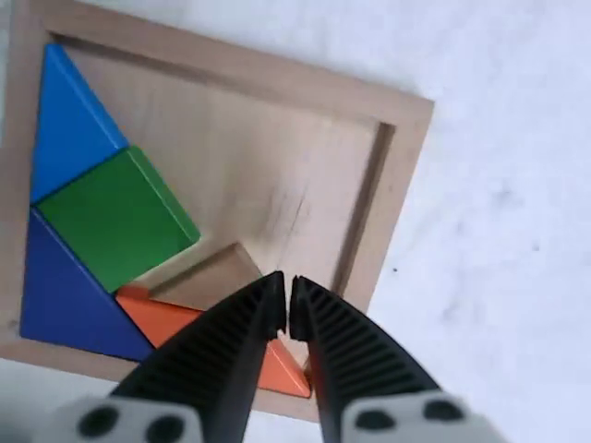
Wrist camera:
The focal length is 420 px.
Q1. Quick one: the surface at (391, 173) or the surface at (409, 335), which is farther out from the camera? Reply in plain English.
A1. The surface at (409, 335), it's more distant.

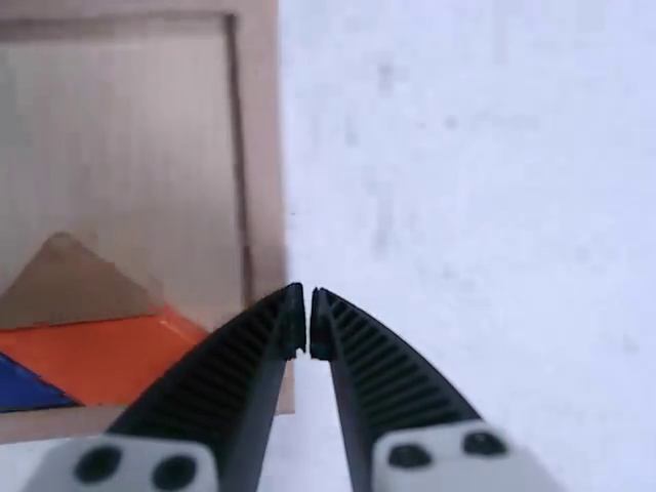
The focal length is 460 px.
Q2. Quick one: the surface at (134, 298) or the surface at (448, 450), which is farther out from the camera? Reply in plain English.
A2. The surface at (134, 298), it's more distant.

